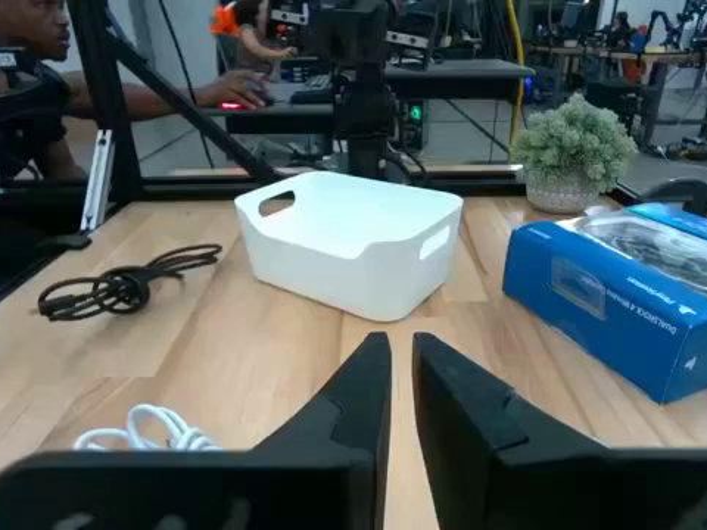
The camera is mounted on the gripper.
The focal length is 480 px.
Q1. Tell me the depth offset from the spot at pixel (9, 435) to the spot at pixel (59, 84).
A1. 57.7 centimeters

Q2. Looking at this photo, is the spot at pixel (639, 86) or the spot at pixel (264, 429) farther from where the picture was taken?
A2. The spot at pixel (639, 86)

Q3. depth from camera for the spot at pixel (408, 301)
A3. 41.0 centimeters

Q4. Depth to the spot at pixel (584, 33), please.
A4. 450.4 centimeters

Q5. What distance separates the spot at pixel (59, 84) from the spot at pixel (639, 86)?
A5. 438.6 centimeters

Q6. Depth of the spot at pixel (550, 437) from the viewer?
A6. 6.0 centimeters

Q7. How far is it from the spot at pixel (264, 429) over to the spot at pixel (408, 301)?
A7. 16.5 centimeters

